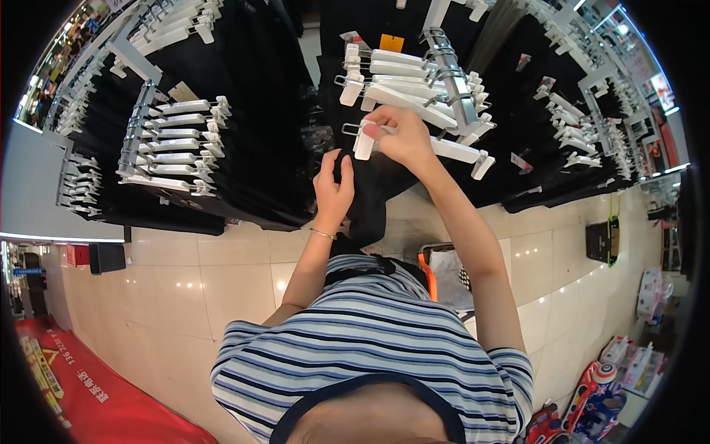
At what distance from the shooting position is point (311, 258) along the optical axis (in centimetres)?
38.6

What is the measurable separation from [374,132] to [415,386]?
30.3cm

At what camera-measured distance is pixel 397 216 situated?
156.1 centimetres

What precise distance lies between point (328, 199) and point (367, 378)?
0.829 ft

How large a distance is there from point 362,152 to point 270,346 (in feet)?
0.938

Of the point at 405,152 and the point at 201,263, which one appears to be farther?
the point at 201,263

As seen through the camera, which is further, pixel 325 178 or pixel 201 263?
pixel 201 263

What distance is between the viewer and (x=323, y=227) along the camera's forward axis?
0.376 metres

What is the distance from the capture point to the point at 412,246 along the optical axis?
4.983 ft

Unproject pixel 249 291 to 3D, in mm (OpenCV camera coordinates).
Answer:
(-717, 492, 1474)

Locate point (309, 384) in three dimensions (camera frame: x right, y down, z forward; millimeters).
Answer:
(-36, 145, 164)

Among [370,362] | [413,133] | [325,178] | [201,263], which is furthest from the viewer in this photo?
[201,263]

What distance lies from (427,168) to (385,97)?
0.520ft

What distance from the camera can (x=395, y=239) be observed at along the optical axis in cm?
152.0

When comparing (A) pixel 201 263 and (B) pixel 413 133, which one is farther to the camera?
(A) pixel 201 263

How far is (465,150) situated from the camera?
34.9 cm

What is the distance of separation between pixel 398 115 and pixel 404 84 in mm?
135

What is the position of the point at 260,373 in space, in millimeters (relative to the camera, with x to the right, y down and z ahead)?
(-87, 147, 173)

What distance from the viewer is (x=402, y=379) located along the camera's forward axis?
0.564 feet

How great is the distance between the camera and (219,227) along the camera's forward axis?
55.03 inches

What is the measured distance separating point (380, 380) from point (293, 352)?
0.295ft

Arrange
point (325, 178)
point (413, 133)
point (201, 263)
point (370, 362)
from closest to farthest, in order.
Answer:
point (370, 362) → point (413, 133) → point (325, 178) → point (201, 263)

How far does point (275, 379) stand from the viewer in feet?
0.556
